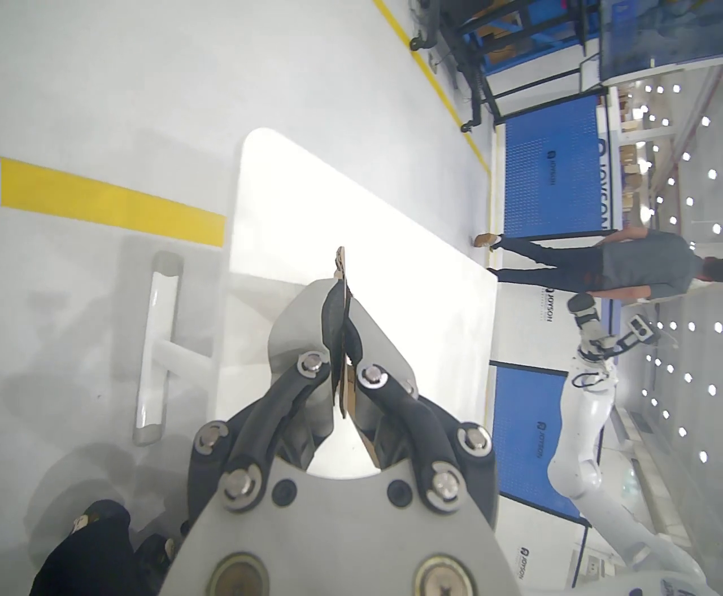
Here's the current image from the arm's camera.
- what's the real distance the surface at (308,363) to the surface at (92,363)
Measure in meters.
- 0.778 m.
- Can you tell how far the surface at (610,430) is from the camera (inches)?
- 153.5 in.
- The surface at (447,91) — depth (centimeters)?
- 214.0 cm.
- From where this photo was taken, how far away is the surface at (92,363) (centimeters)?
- 59.7 cm.
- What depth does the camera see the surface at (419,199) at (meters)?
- 1.795 m.
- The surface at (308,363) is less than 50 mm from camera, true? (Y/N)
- N.
